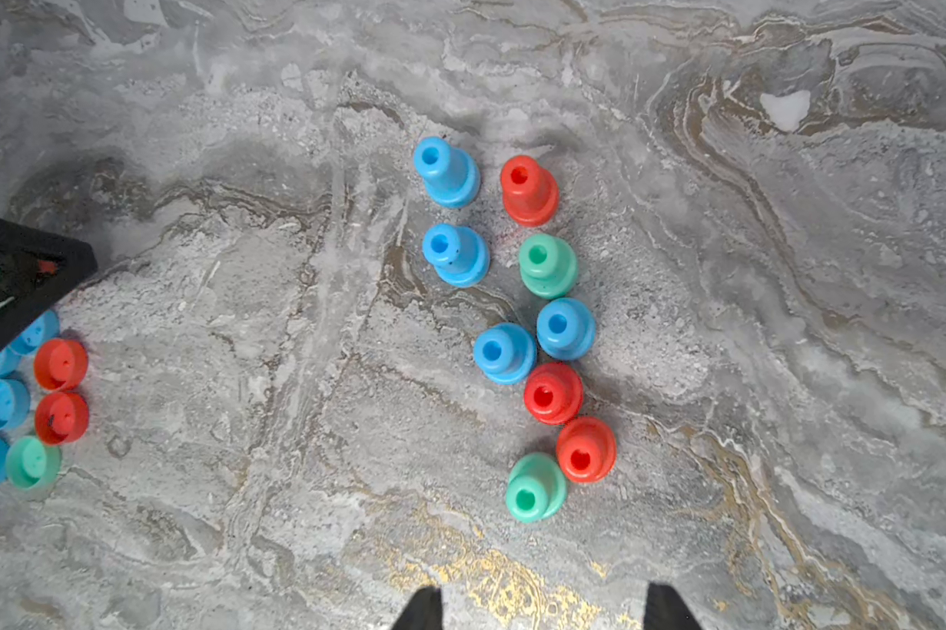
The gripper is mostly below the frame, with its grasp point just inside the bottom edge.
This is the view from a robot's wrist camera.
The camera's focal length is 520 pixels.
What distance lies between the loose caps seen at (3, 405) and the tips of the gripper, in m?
0.359

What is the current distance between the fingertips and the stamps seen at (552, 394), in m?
0.123

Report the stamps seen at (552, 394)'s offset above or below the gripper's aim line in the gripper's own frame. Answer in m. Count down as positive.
0.033

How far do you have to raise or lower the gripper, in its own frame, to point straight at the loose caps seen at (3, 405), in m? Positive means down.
0.078

